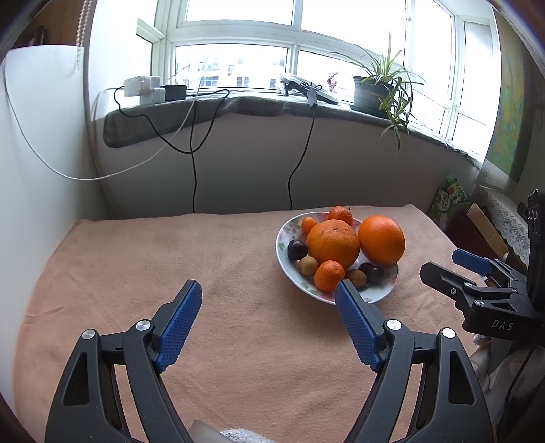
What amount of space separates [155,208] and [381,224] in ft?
1.62

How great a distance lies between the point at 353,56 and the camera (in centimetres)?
90.7

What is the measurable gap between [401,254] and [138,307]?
34.1 centimetres

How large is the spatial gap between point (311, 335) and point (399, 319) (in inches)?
4.79

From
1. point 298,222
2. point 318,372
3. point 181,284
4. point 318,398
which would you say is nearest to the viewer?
point 318,398

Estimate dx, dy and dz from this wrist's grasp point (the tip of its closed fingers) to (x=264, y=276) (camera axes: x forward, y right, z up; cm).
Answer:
(13.8, -0.4, -3.0)

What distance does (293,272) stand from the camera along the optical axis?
0.800ft

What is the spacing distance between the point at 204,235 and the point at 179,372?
8.25 inches

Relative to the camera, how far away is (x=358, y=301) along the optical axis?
0.289 feet

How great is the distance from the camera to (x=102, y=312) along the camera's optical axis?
0.606 ft

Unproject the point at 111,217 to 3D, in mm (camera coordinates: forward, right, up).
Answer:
(468, -438, 26)

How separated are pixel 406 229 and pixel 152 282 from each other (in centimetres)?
47.4

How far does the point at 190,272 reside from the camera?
0.26 meters

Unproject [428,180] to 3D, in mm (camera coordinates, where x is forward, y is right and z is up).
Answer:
(626, 625, 182)

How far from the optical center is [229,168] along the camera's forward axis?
460 mm

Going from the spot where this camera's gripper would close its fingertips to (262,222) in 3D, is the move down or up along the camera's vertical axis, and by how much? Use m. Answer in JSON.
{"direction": "up", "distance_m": 0.042}

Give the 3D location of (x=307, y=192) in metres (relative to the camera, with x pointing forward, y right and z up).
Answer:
(0.545, 0.103, 0.090)

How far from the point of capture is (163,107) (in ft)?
1.15

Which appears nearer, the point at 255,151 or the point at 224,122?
the point at 224,122

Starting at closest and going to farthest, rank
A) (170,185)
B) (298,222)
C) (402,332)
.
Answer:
1. (402,332)
2. (298,222)
3. (170,185)

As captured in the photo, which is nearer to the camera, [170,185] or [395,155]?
[170,185]

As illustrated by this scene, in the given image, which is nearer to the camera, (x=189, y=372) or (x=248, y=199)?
(x=189, y=372)

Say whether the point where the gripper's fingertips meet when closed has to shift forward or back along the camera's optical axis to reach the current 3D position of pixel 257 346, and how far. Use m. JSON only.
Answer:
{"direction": "forward", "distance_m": 0.061}

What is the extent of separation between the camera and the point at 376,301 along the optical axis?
20.4 cm

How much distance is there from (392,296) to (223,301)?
22.9 cm

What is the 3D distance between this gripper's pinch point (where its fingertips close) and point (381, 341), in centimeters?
8.1

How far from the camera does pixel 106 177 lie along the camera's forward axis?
1.307ft
